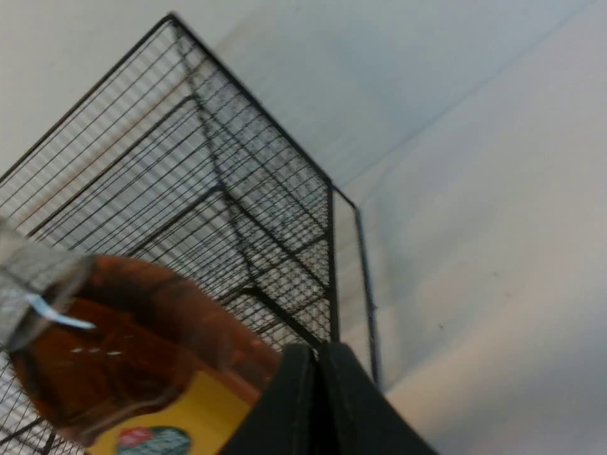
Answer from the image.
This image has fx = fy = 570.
Judging from the image, how far is the surface at [113, 229] from the amber bottle located at [134, 342], in cm? Digits only. 44.1
Judging from the image, how far is the surface at [367, 105] from the surface at [104, 110], in cm? Digits only. 25.3
Judging from the image, how far is the surface at [57, 22] from the surface at [482, 76], in cm? Digits only. 39.1
Judging from the image, how far is the surface at [438, 32] from the surface at [11, 273], in cm? Digits only. 43.5
